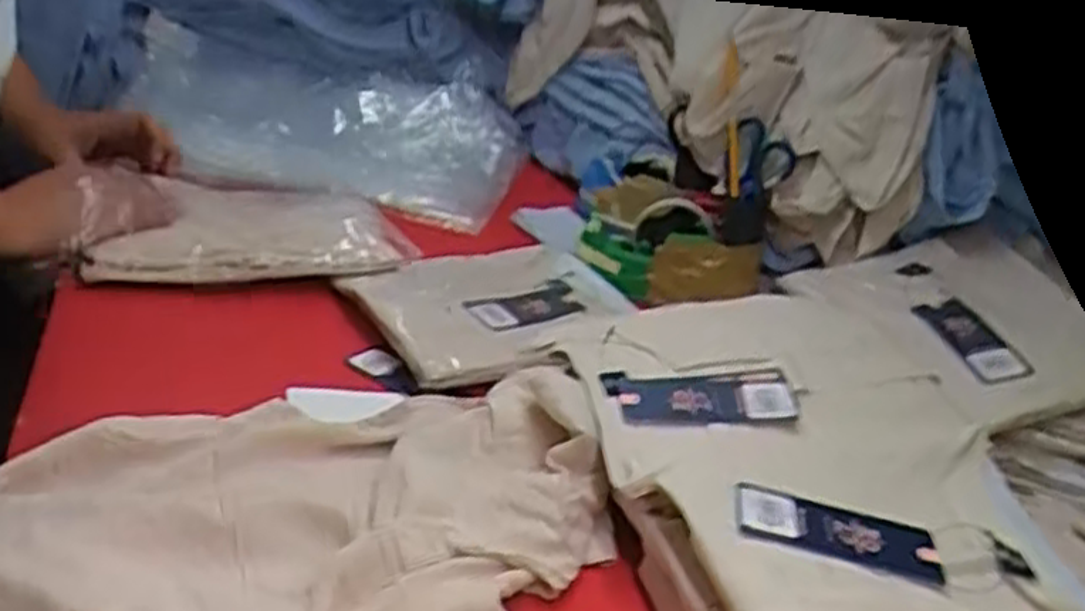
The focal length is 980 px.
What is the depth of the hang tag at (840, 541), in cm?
57.3
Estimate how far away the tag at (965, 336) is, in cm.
82.7
